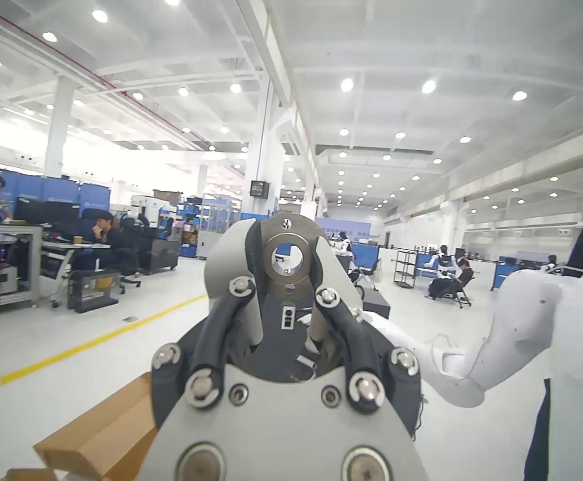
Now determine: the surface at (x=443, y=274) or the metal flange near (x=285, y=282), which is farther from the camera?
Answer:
It's the surface at (x=443, y=274).
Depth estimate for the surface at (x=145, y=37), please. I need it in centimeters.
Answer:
Around 365.5cm.
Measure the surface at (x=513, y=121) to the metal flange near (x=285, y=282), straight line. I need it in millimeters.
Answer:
Just about 7467mm.
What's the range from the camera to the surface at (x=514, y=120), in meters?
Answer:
Estimated at 4.496m.
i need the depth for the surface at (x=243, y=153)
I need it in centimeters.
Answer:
Close to 703.2cm.
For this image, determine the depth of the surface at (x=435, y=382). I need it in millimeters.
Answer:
I'd estimate 499mm.
